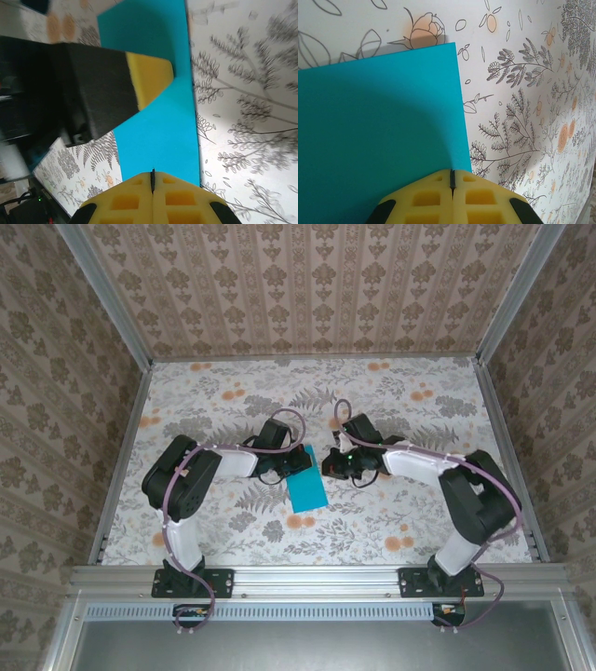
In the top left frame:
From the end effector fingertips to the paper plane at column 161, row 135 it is 2.5 in.
